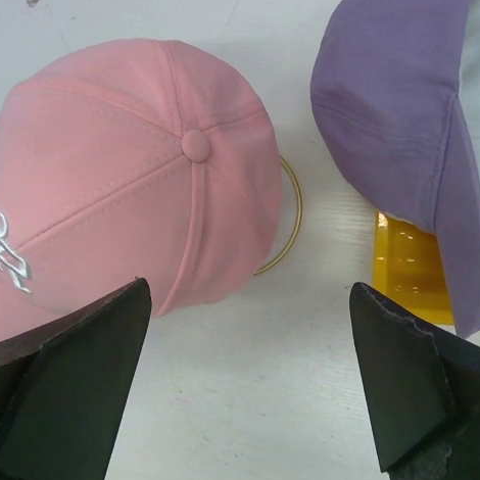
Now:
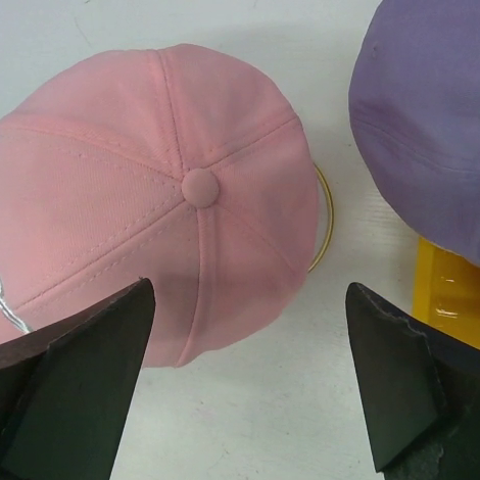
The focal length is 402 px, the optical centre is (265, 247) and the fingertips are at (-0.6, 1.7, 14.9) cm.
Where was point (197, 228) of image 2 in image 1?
[191, 179]
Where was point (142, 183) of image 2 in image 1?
[149, 136]
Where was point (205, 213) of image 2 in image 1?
[198, 167]
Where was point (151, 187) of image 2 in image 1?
[157, 140]
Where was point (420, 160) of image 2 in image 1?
[369, 133]
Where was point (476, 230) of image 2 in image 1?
[418, 190]
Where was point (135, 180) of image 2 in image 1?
[143, 134]
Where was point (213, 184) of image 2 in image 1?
[206, 144]
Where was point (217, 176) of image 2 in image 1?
[209, 139]
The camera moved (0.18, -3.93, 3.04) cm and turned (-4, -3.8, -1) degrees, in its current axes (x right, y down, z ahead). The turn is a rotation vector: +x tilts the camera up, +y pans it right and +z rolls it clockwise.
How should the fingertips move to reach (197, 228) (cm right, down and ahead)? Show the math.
Same point in image 1: (191, 179)
Lens distortion: small
Without the rotation = (191, 179) rotated by (4, 3.8, 1) degrees = (219, 149)
Shift in y = 149 - 228 = -79 px
Pixels from centre = 149 - 247 = -98 px
Depth = (focal length * move down - pixels from centre * move ahead) / shift = (402 * (-3.93) - (-98) * 3.04) / (-79) = (-1579.86 - (-297.92)) / (-79) = -1281.94 / (-79) = 16.2 cm
Right of the camera = (x - centre x) * depth / focal length = (197 - 265) * 16.2 / 402 = -2.7 cm
Down from the camera = (y - centre y) * depth / focal length = (228 - 247) * 16.2 / 402 = -0.8 cm
Offset = (right, down, depth) - fingertips = (-2.7, -0.8, 16.2) - (-0.6, 1.7, 14.9) = (-2.1, -2.5, 1.3) cm
Would the fingertips close on that exact spot? no
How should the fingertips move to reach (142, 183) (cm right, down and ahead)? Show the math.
Same point in image 1: (149, 136)
Lens distortion: small
Without the rotation = (149, 136) rotated by (4, 3.8, 1) degrees = (177, 105)
Shift in y = 105 - 183 = -78 px
Pixels from centre = 105 - 247 = -142 px
Depth = (focal length * move down - pixels from centre * move ahead) / shift = (402 * (-3.93) - (-142) * 3.04) / (-78) = (-1579.86 - (-431.68)) / (-78) = -1148.18 / (-78) = 14.7 cm
Right of the camera = (x - centre x) * depth / focal length = (142 - 265) * 14.7 / 402 = -4.5 cm
Down from the camera = (y - centre y) * depth / focal length = (183 - 247) * 14.7 / 402 = -2.3 cm
Offset = (right, down, depth) - fingertips = (-4.5, -2.3, 14.7) - (-0.6, 1.7, 14.9) = (-3.9, -4.0, -0.2) cm
Would the fingertips close on that exact spot? no
